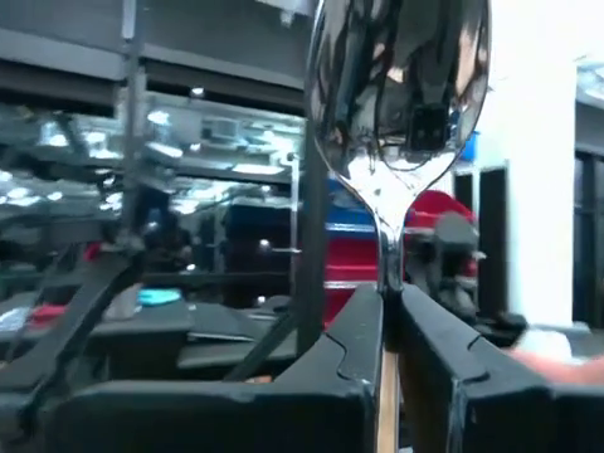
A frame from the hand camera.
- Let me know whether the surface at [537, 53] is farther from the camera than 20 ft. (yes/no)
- no
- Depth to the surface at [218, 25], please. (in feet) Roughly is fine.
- 11 ft
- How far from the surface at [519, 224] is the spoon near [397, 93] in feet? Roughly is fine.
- 9 ft
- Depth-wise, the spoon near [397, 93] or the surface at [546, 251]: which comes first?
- the spoon near [397, 93]
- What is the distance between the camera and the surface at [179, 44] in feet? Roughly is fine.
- 11 ft
